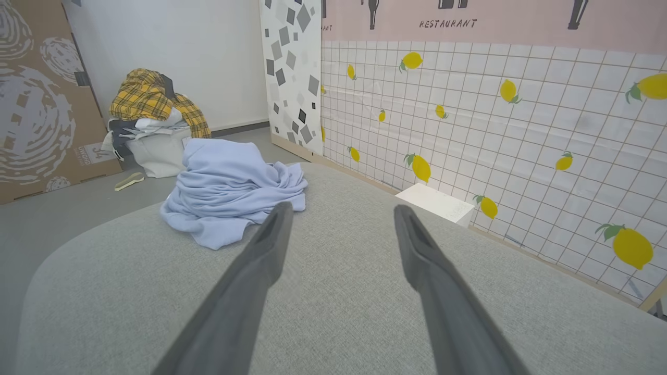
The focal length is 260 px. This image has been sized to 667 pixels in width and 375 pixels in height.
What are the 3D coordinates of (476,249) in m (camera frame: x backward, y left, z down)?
(-0.343, -0.191, 0.085)

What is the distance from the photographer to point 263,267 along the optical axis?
0.080 metres

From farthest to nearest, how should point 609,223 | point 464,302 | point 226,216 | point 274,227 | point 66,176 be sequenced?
point 66,176, point 609,223, point 226,216, point 274,227, point 464,302

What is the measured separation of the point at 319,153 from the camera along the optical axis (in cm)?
141.2

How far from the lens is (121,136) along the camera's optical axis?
1214mm

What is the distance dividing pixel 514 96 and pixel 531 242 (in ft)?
1.411

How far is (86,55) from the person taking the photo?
1280 millimetres

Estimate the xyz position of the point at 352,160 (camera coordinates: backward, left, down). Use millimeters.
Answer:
(-1233, -89, -120)

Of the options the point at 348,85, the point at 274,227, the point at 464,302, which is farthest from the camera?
the point at 348,85

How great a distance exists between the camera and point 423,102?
0.870m

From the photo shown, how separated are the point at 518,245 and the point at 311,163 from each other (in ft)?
2.238

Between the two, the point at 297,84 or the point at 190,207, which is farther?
the point at 297,84

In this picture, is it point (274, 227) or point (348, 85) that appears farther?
point (348, 85)

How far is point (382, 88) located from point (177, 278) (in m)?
0.908

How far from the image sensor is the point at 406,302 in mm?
261

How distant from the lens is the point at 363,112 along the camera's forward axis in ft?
3.552

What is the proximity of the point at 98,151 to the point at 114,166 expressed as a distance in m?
0.110

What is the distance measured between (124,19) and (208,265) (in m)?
1.725

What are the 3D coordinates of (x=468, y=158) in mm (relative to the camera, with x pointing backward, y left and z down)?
(-820, -430, -86)

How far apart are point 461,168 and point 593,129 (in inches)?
13.23

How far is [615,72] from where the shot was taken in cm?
52.2

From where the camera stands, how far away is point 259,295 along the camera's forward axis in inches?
2.98

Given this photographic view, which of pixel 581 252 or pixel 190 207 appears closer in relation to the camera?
pixel 190 207
